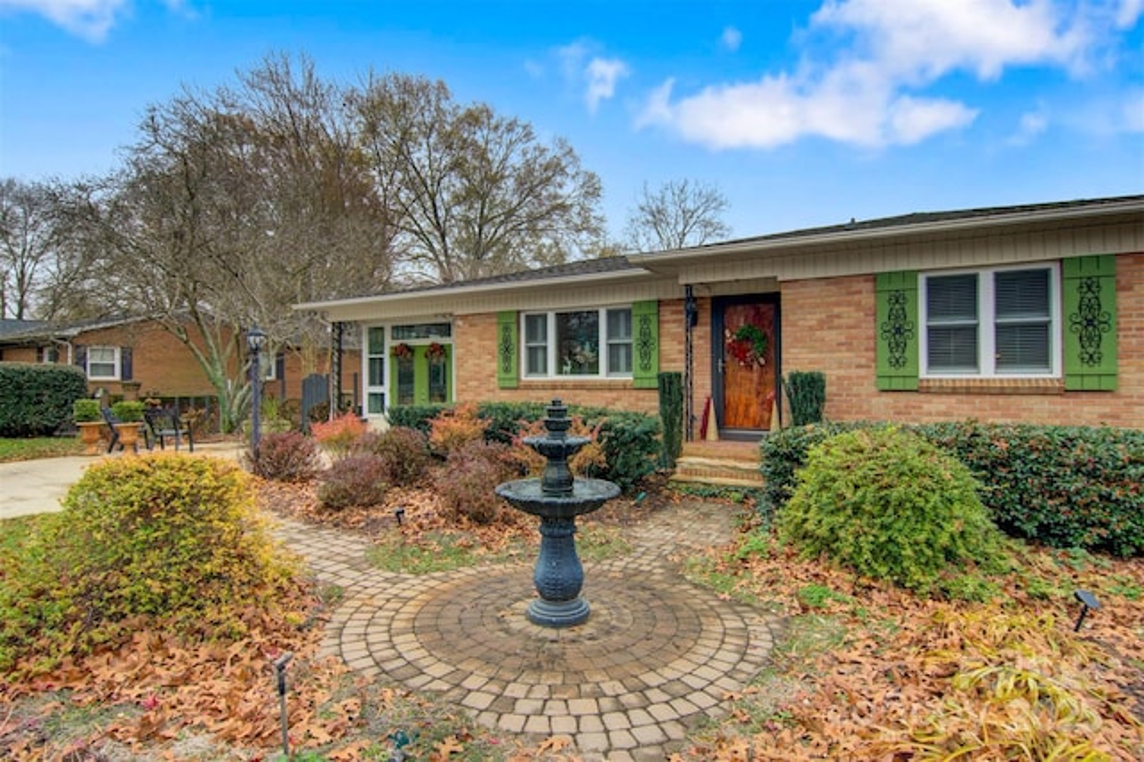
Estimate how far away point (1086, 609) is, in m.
3.428
